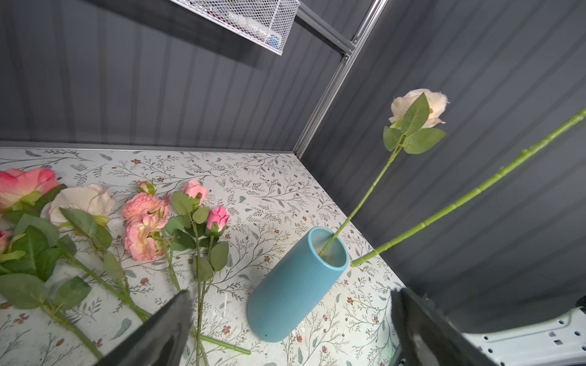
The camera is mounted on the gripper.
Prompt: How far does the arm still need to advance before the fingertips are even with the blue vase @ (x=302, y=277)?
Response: Roughly 14.2 cm.

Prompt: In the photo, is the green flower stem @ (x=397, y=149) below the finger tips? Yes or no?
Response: No.

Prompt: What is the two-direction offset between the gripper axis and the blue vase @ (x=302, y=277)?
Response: You'd move 1.5 cm to the right and 15.3 cm down.

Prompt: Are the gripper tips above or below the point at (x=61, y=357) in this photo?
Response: The gripper tips appear above the point at (x=61, y=357) in the photo.

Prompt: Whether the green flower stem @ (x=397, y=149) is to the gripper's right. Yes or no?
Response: Yes.

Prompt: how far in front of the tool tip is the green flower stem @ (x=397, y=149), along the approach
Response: 23.8 cm forward.

